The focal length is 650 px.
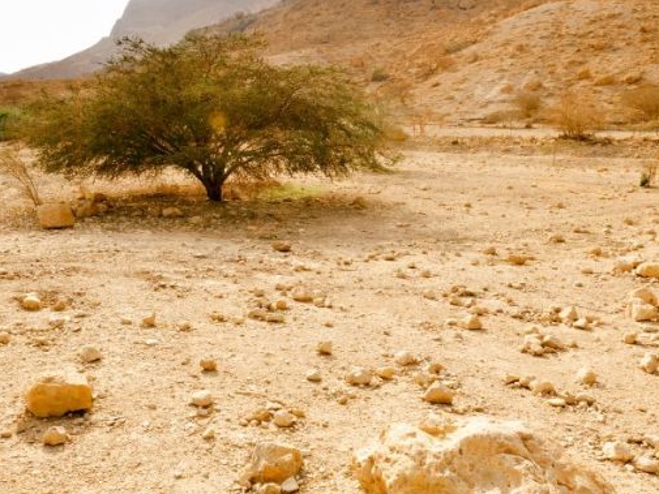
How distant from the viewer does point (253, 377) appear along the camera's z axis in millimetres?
3847

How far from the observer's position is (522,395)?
3.79 m

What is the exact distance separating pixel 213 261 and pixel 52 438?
4013mm

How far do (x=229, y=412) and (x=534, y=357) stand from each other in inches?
84.8

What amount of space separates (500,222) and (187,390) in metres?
7.13

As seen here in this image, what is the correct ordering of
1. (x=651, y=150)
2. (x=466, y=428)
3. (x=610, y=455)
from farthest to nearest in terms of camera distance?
(x=651, y=150), (x=610, y=455), (x=466, y=428)

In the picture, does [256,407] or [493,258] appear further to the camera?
[493,258]

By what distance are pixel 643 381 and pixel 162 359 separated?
2933 millimetres

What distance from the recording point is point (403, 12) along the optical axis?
6003 centimetres

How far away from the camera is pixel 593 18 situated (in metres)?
35.1

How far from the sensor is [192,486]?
269cm

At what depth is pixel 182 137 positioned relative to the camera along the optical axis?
10.5 metres

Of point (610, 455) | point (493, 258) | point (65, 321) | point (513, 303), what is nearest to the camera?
point (610, 455)

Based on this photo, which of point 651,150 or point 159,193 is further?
point 651,150

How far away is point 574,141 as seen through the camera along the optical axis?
68.1ft

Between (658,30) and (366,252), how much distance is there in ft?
98.6

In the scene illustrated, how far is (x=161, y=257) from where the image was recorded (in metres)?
6.92

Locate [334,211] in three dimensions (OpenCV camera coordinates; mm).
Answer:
(56, -578, 10690)

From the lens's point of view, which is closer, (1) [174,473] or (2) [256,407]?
(1) [174,473]

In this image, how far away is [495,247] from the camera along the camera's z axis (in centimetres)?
812

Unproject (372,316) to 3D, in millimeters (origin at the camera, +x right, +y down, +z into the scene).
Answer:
(328, 553, 5229)

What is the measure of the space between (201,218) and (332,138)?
3098mm

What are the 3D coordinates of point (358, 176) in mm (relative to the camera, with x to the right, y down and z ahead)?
(625, -1646, 15278)
